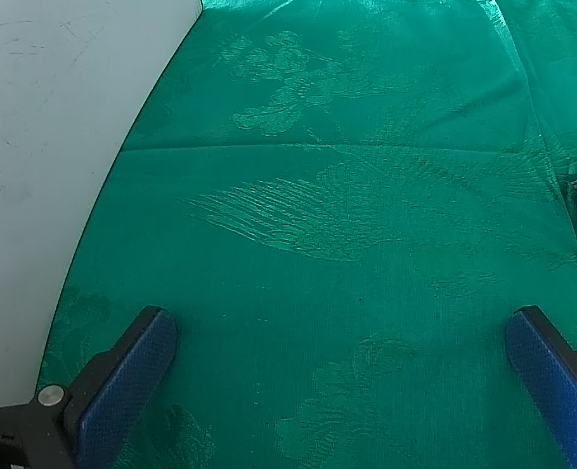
The distance of the surface at (x=536, y=357) from the surface at (x=431, y=219) is about 6 cm.
Seen from the camera, the surface at (x=213, y=166) lies at a depth of 15 cm.
From the viewpoint of this photo, the surface at (x=567, y=16) is 20 cm away.
The depth of the surface at (x=51, y=179) is 12 cm.
Of the surface at (x=123, y=377) and the surface at (x=431, y=219), the one in front from the camera's view is the surface at (x=123, y=377).
From the look of it, the surface at (x=536, y=357) is 8 cm from the camera.
From the look of it, the surface at (x=55, y=411) is 7 cm from the camera.
